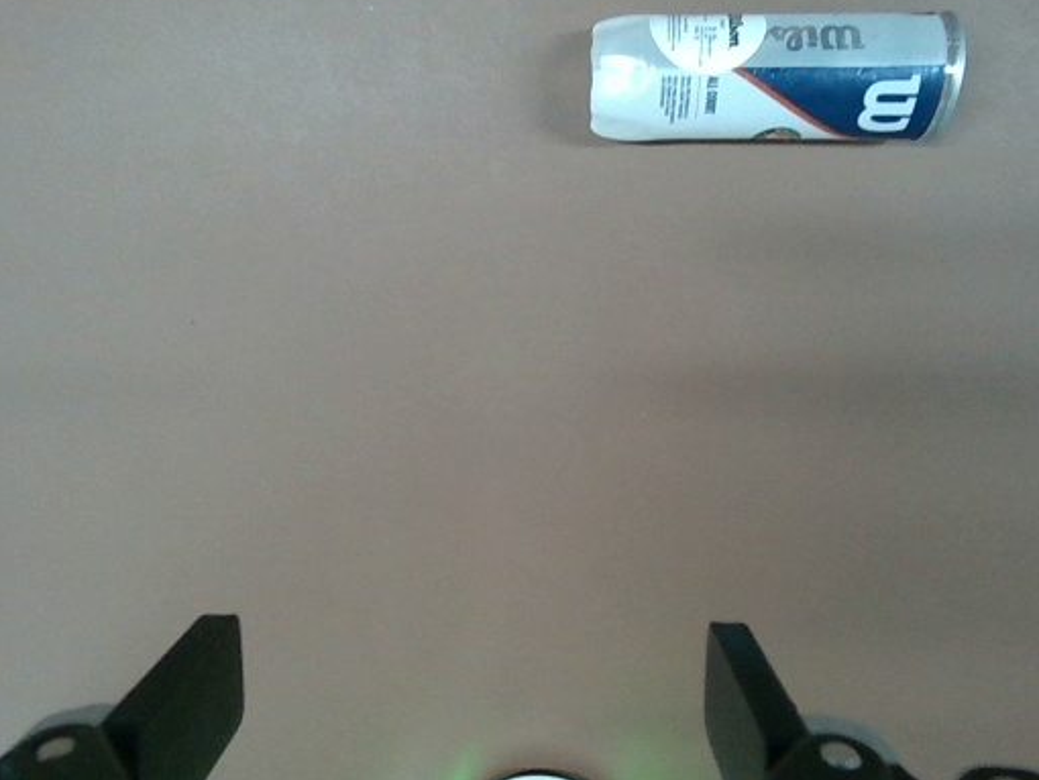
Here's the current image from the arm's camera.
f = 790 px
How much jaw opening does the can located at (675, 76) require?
approx. 2.8 inches
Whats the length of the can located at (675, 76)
approx. 8.5 inches
